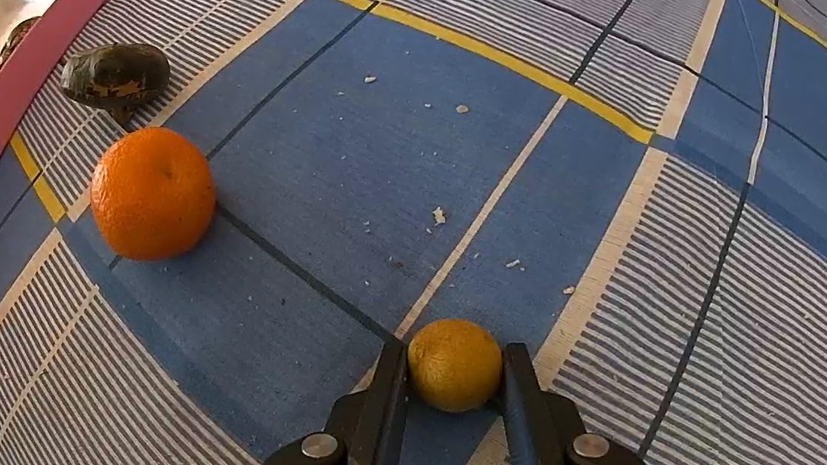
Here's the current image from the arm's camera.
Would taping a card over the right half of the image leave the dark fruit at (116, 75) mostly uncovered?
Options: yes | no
yes
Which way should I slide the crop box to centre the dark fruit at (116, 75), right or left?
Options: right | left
left
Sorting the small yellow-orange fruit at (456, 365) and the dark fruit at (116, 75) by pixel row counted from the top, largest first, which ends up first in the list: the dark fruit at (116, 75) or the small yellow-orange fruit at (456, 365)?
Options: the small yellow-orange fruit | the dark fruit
the small yellow-orange fruit
